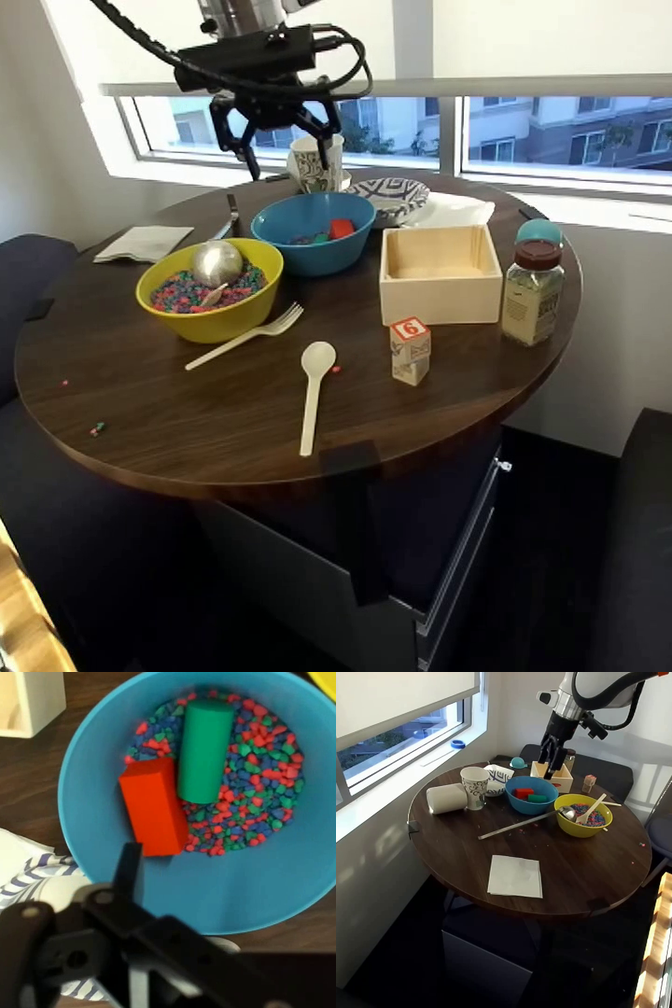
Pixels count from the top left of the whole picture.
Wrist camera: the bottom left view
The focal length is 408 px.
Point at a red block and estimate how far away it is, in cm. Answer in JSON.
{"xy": [156, 811], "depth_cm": 26.0}
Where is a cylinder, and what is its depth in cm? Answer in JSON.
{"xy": [205, 751], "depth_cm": 24.5}
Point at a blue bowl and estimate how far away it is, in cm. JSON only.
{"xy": [330, 804], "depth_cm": 24.9}
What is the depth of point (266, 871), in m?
0.28
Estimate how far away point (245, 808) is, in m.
0.28
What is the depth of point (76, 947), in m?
0.11
